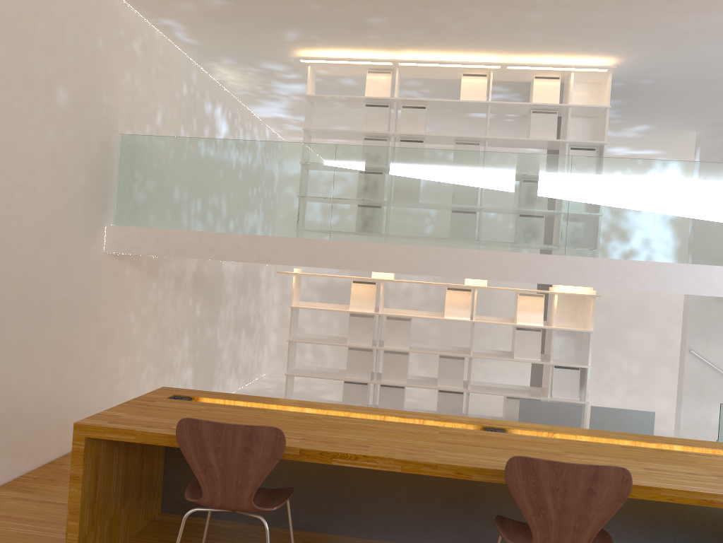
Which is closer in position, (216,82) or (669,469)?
(669,469)

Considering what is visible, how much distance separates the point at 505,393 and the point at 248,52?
4130 mm

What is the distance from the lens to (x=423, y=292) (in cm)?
1010

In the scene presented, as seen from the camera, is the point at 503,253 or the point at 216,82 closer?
the point at 503,253

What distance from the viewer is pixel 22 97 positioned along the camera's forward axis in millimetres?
4002

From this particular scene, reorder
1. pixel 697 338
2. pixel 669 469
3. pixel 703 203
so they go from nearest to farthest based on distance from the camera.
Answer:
1. pixel 669 469
2. pixel 703 203
3. pixel 697 338

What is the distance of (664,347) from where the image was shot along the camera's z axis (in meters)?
9.64

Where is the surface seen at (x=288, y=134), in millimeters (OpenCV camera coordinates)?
(-1163, -2174, 9965)

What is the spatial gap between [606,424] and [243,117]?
5.91 meters

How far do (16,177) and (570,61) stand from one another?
15.4 ft

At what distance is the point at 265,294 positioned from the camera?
9946 mm

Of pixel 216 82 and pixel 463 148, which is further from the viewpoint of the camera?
pixel 216 82

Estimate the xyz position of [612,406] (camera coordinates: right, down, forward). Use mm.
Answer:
(3903, 2091, 9735)

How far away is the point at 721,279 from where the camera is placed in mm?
4512

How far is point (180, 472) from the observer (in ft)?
9.94

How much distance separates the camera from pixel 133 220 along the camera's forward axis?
5.18 meters

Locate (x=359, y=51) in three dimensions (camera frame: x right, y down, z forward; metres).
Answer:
(-0.02, -2.08, 5.92)

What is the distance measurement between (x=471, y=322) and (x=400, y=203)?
1.56 m

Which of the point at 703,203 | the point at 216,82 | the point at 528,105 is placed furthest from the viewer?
the point at 216,82

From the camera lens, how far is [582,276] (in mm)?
4635

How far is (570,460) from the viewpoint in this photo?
230 cm

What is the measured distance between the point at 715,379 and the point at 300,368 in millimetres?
5165

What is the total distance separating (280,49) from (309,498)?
446cm
